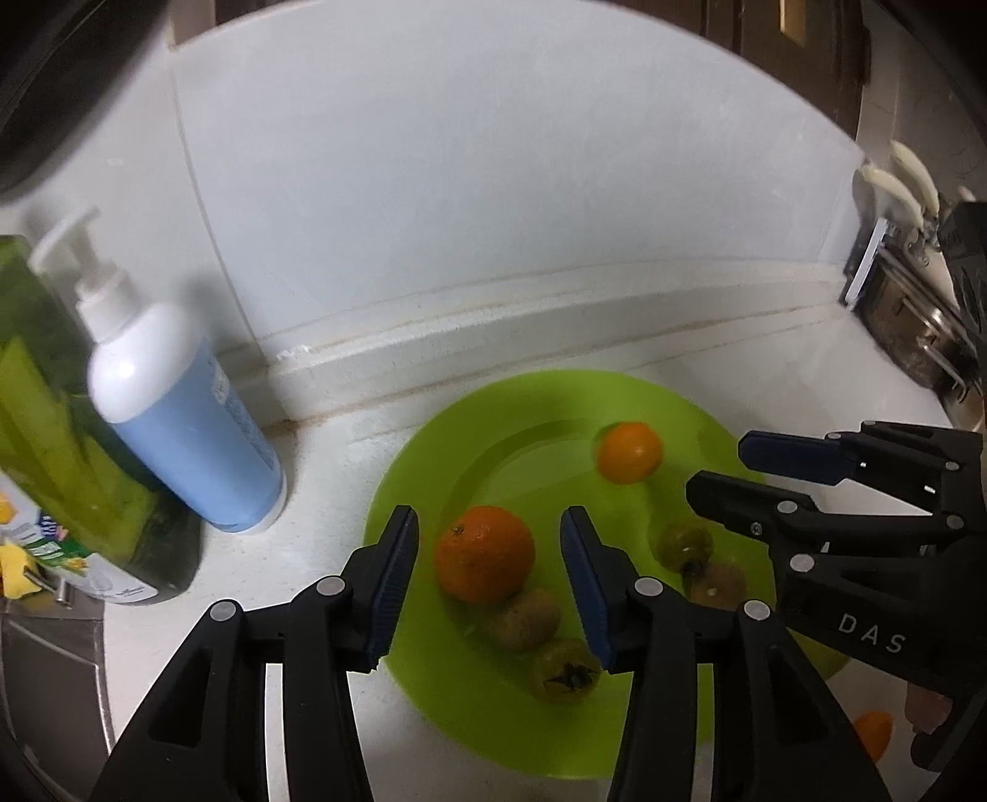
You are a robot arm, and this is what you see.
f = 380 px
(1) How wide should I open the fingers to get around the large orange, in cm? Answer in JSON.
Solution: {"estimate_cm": 4.1}
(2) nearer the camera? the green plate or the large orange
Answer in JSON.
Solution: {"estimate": "large orange"}
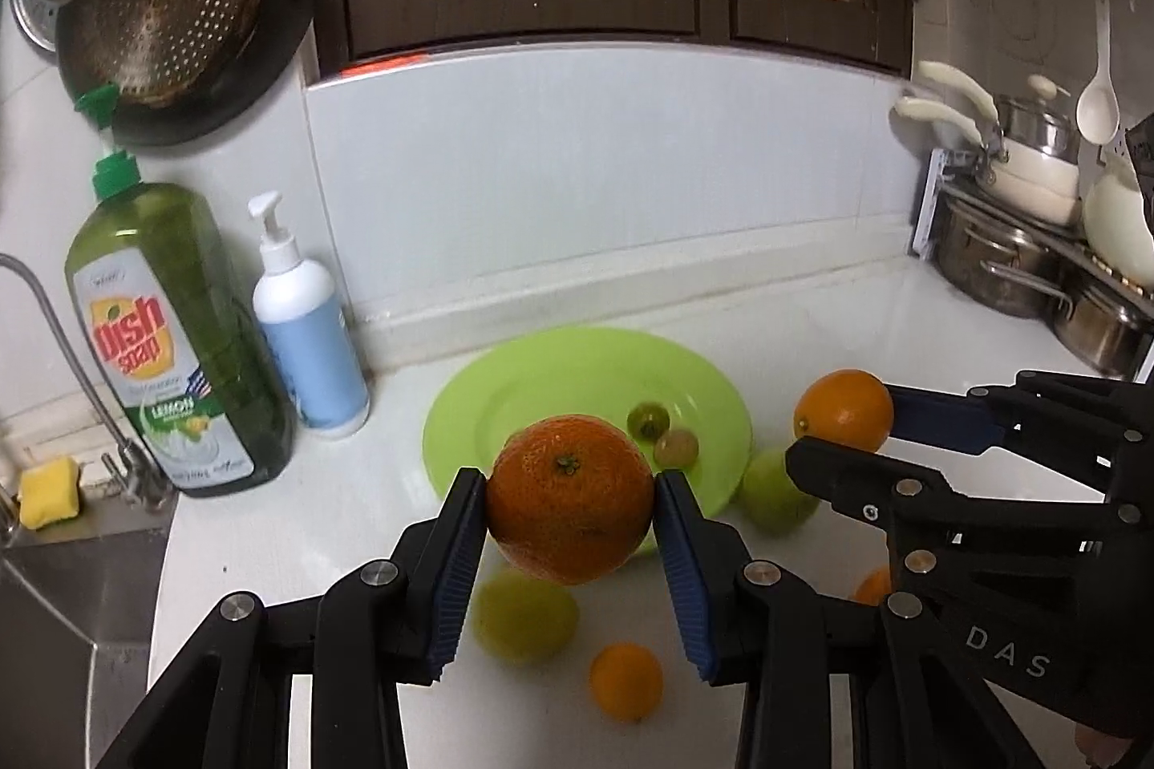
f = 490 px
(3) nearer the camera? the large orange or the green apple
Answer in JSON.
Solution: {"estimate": "large orange"}
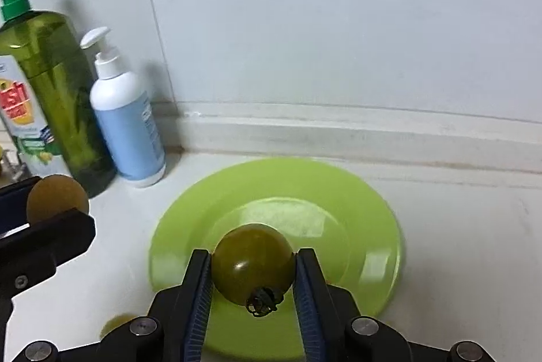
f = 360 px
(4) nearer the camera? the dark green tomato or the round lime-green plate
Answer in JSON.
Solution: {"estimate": "dark green tomato"}
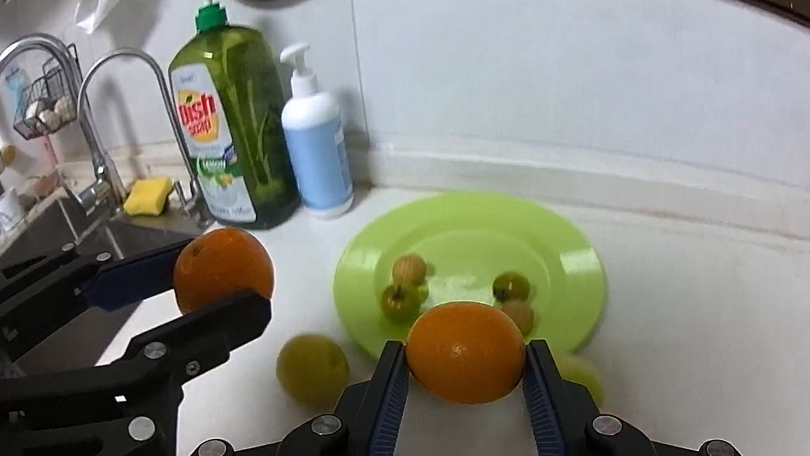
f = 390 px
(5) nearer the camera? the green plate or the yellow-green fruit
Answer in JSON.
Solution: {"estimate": "yellow-green fruit"}
